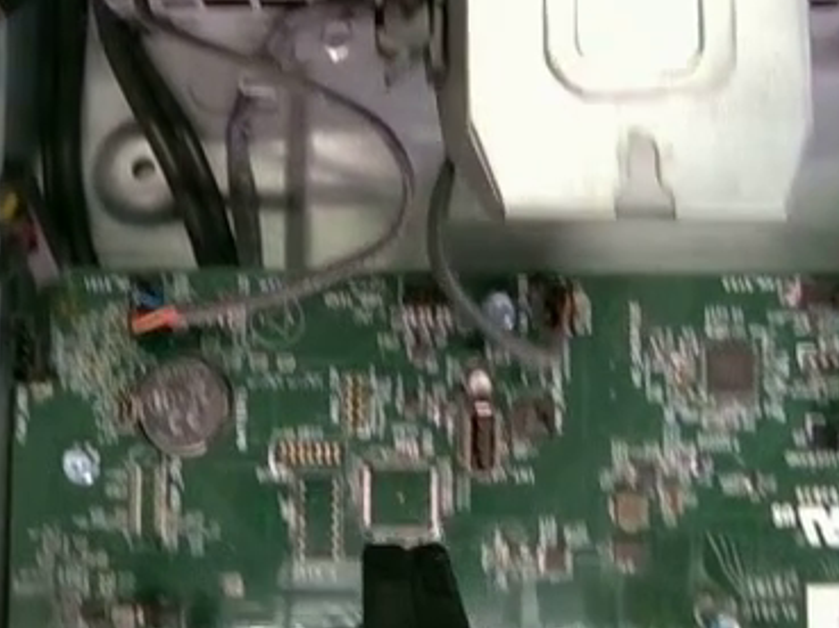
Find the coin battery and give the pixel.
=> (183, 408)
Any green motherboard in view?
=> Yep
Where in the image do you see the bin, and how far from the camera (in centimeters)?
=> No bin in view, so I can't say.
